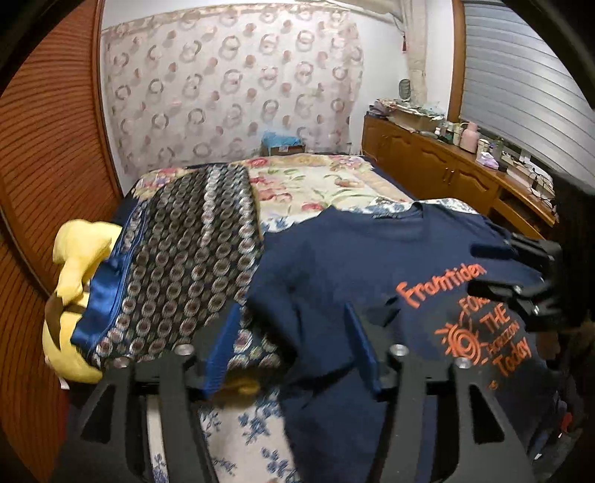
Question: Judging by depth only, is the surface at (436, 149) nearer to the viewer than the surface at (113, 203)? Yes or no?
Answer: no

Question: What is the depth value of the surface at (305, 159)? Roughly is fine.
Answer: approximately 133 cm

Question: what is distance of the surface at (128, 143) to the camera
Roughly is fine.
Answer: approximately 145 cm

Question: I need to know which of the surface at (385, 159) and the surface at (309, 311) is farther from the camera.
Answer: the surface at (385, 159)

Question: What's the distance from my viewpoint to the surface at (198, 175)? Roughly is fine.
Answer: approximately 31 cm

